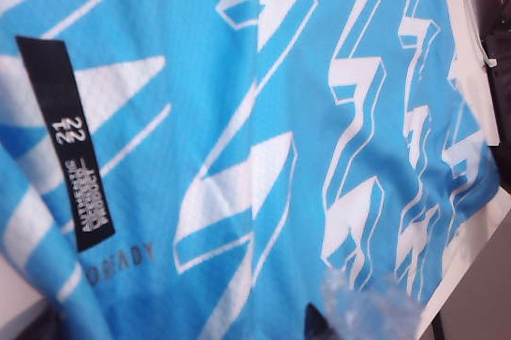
required vertical fingertip shift to the black label @ (66, 142), wrist frame (meters; count up as positive) = 0.04
remaining fingertip advance to the jersey @ (221, 114) (meters) = 0.05
Image-frame vertical shift to point the fingers at the jersey @ (221, 114) = up
the black label @ (66, 142) left or right of hand = left
